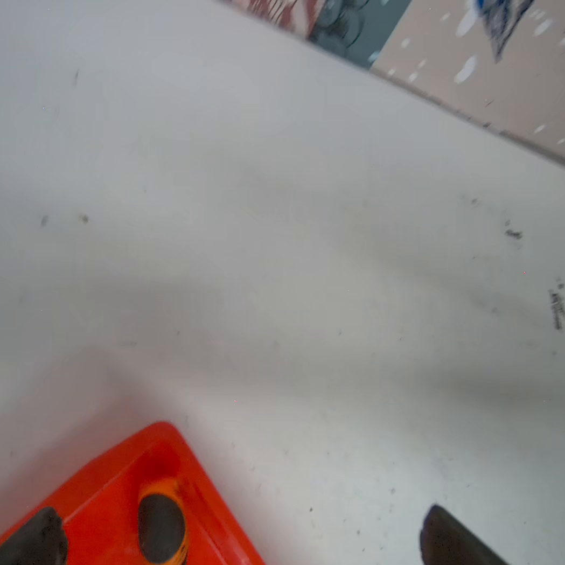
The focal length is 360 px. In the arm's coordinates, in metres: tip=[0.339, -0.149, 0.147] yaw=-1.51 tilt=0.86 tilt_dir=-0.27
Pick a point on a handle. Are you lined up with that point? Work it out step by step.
Handle: pixel (167, 551)
Where the gripper would land, going straight down: (160, 488)
Offset right in the image: about 0.005 m
Offset up in the image: about -0.027 m
Image right, in the arm's axes = (cos(yaw), sin(yaw)) = (cos(-1.51), sin(-1.51)) = (0.061, -0.998)
Image up, in the arm's axes = (-sin(yaw), cos(yaw)) = (0.998, 0.061)
Move = offset right * image right + offset up * image up = 0.005 * (0.061, -0.998) + (-0.027) * (0.998, 0.061) = (-0.027, -0.007) m
Target = tip + move = (0.339, -0.149) + (-0.027, -0.007) = (0.312, -0.156) m
Distance to move = sqrt((-0.027)^2 + (-0.007)^2) = 0.028 m
Lined up (within 0.02 m)? 0.028 >= 0.02, so no
